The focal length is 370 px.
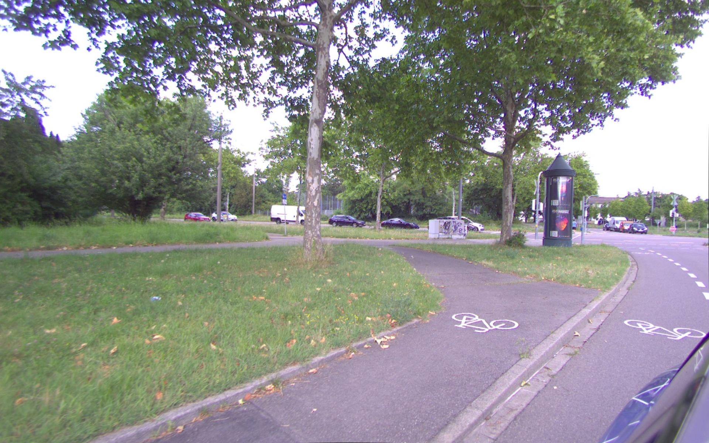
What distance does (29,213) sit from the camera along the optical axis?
54.8 feet

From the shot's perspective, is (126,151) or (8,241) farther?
(126,151)

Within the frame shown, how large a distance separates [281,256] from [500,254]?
771cm

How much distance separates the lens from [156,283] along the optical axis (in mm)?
5919

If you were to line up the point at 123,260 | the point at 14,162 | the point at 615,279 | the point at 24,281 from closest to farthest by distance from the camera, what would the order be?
the point at 24,281 → the point at 615,279 → the point at 123,260 → the point at 14,162

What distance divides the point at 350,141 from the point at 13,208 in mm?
15138

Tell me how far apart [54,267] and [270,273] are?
470 cm

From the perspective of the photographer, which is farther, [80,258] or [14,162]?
[14,162]

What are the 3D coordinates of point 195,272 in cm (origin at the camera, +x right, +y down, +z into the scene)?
(-314, 107, 744)

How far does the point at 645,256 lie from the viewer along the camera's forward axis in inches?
636

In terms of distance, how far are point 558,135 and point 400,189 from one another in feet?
132

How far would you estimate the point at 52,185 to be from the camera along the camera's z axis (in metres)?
18.0

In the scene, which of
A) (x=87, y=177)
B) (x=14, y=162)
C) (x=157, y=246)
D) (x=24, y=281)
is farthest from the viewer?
(x=87, y=177)

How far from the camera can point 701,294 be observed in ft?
24.3

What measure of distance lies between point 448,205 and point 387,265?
56.7m

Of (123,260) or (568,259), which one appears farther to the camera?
(568,259)

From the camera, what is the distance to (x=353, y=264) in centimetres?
890

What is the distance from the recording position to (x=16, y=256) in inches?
363

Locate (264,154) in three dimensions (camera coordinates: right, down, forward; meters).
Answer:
(-9.15, -6.51, 39.42)

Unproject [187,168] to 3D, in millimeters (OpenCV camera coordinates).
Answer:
(-9814, -2823, 22121)

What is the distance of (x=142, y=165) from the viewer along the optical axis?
807 inches

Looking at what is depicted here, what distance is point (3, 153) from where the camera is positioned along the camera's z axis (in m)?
17.2

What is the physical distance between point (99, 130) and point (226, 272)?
20439 millimetres
